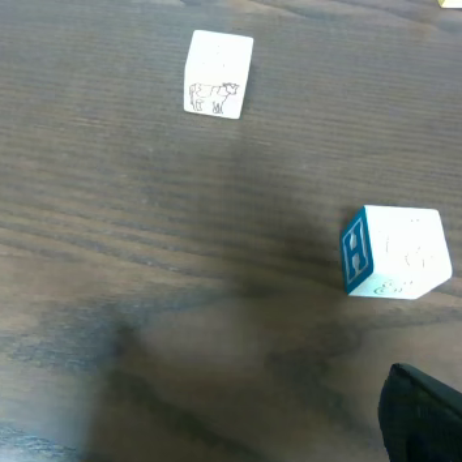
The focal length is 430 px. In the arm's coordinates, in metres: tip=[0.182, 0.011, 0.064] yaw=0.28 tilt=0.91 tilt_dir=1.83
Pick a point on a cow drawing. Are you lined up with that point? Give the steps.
Cow drawing: pixel (208, 95)
Going straight down, the gripper lands at: (174, 411)
Gap right in the image ≈ 0.014 m
Gap up in the image ≈ 0.147 m
Image right, in the arm's axes = (cos(yaw), sin(yaw)) = (cos(0.28), sin(0.28)) = (0.961, 0.276)
Image up, in the arm's axes = (-sin(yaw), cos(yaw)) = (-0.276, 0.961)
Move = gap right · image right + gap up · image up = 0.014 · (0.961, 0.276) + 0.147 · (-0.276, 0.961) = (-0.027, 0.145) m
Target = tip + move = (0.182, 0.011) + (-0.027, 0.145) = (0.155, 0.156) m
Length of the move = √((-0.027)² + 0.145²) = 0.147 m
Lined up (within 0.02 m)? 0.147 ≥ 0.02, so no
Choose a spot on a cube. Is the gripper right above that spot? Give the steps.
Cube: pixel (393, 242)
Going straight down, the gripper lands at: (174, 411)
Gap right in the image ≈ 0.085 m
Gap up in the image ≈ 0.059 m
Image right, in the arm's axes = (cos(yaw), sin(yaw)) = (cos(0.28), sin(0.28)) = (0.961, 0.276)
Image up, in the arm's axes = (-sin(yaw), cos(yaw)) = (-0.276, 0.961)
Move = gap right · image right + gap up · image up = 0.085 · (0.961, 0.276) + 0.059 · (-0.276, 0.961) = (0.065, 0.080) m
Target = tip + move = (0.182, 0.011) + (0.065, 0.080) = (0.247, 0.091) m
Length of the move = √(0.065² + 0.080²) = 0.103 m
Lined up (within 0.02 m)? 0.103 ≥ 0.02, so no
